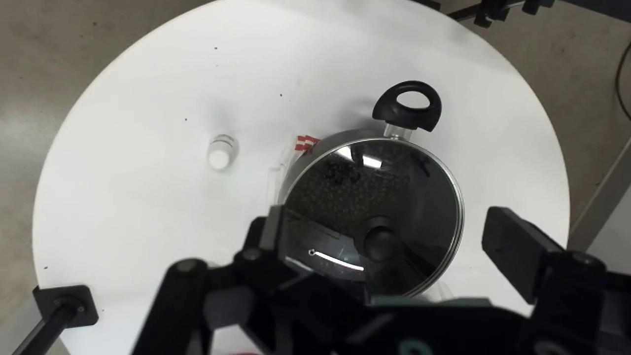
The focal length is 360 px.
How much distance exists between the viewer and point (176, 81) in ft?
1.65

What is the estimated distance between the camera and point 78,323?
60.4cm

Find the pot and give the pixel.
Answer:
(380, 197)

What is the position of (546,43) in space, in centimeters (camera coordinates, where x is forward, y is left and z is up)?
(140.8, -89.6, 52.8)

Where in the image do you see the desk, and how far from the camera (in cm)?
(138, 207), 55.5 cm

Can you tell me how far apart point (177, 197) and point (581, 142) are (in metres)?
1.70

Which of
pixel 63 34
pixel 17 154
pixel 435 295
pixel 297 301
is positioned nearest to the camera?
pixel 297 301

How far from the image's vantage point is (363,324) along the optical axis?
8.3 cm

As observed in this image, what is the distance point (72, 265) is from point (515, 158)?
2.395 feet

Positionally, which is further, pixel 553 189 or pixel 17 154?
pixel 17 154

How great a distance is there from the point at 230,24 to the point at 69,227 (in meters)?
0.39

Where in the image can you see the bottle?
(221, 151)

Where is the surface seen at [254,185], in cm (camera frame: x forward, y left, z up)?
(55.8, 9.5, -1.0)

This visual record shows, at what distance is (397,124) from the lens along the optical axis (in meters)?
0.47

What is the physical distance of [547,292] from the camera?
0.10m

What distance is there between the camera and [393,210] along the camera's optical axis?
56.8 centimetres

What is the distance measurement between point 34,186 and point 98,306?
1.08 m

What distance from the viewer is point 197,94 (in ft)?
1.67

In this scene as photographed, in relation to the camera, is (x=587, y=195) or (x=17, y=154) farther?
(x=587, y=195)

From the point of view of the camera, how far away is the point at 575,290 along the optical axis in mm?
96
